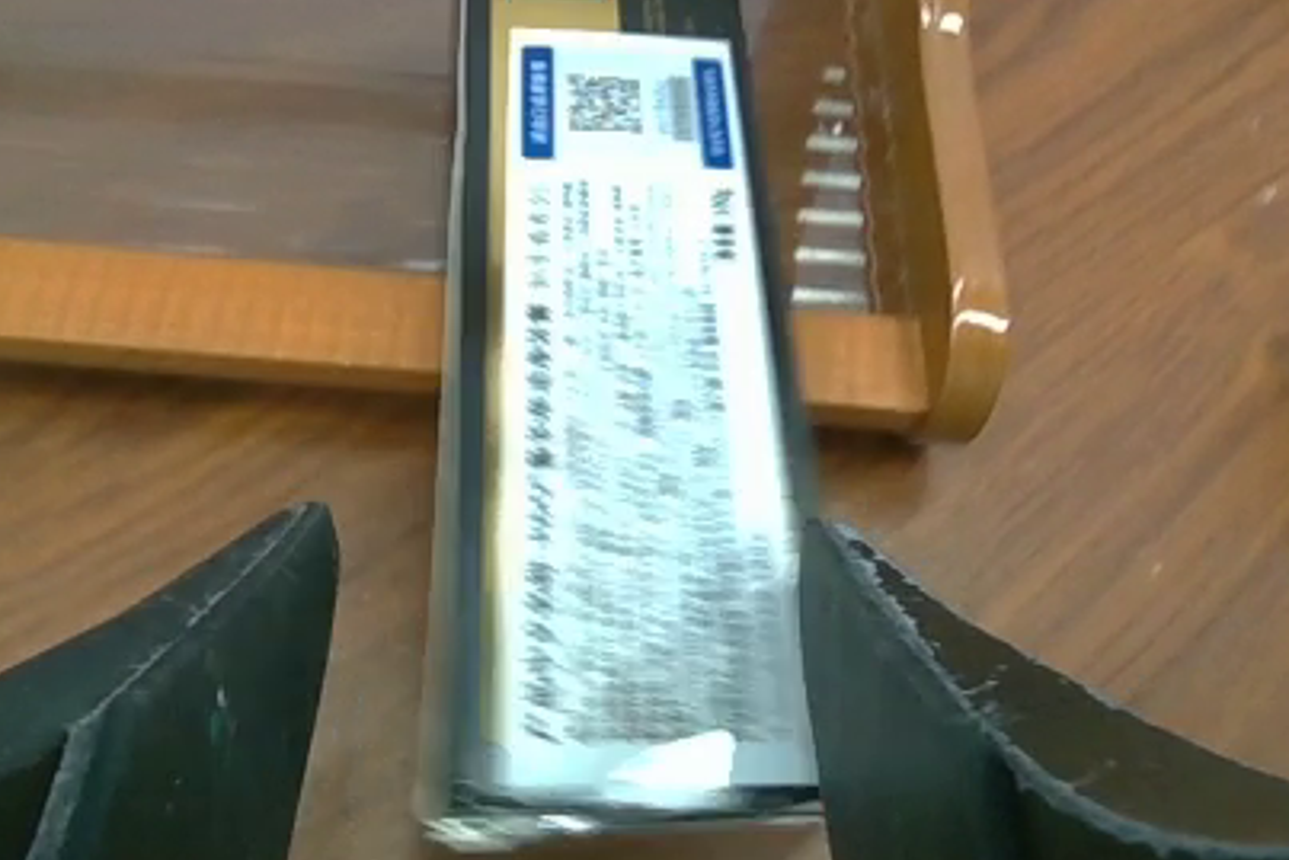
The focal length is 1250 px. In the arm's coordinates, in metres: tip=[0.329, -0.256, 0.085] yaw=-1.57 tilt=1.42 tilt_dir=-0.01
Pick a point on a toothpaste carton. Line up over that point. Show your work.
Toothpaste carton: at (622, 401)
Going straight down, the gripper lands at: (563, 566)
Gap right in the image: about 0.007 m
Gap up in the image: about 0.024 m
Image right, in the arm's axes = (cos(yaw), sin(yaw)) = (cos(-1.57), sin(-1.57)) = (0.001, -1.000)
Image up, in the arm's axes = (-sin(yaw), cos(yaw)) = (1.000, 0.001)
Move = gap right * image right + gap up * image up = 0.007 * (0.001, -1.000) + 0.024 * (1.000, 0.001) = (0.024, -0.007) m
Goal = tip + move = (0.329, -0.256) + (0.024, -0.007) = (0.353, -0.263) m
Length of the move = sqrt(0.024^2 + (-0.007)^2) = 0.025 m
Lined up before the move (within 0.02 m)? 0.025 >= 0.02, so no
